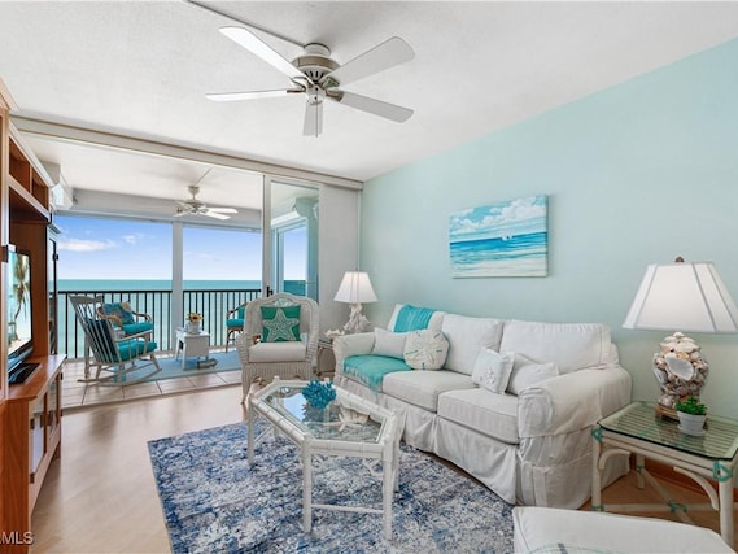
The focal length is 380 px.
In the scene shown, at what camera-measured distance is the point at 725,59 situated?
2.09 m

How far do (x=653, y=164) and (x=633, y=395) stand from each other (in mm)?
1441

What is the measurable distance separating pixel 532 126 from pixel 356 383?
2.52 metres

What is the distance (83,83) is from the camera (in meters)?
2.40

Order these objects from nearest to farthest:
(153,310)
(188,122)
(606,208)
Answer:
1. (606,208)
2. (188,122)
3. (153,310)

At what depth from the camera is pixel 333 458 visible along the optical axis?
2456 mm

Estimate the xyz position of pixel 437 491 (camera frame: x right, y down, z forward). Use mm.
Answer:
(377, 1181, 2093)

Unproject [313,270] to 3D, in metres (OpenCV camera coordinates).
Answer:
(-0.70, -0.08, 4.68)

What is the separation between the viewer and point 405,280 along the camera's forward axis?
4.25m

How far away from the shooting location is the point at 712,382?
213 cm

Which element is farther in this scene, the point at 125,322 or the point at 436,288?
the point at 125,322

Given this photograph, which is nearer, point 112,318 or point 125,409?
point 125,409

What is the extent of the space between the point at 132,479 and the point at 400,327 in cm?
229

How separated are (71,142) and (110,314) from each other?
213cm

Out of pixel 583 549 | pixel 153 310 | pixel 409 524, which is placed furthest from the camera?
pixel 153 310

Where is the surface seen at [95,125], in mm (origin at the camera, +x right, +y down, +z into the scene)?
(-2268, -1257, 3059)

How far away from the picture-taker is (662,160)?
7.62 feet

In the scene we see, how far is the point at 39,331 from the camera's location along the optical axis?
239 centimetres

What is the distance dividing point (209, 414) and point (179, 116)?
2.50m

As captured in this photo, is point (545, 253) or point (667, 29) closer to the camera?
point (667, 29)

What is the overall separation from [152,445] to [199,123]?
2492 mm

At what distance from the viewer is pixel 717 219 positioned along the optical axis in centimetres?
212

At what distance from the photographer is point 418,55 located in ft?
7.07
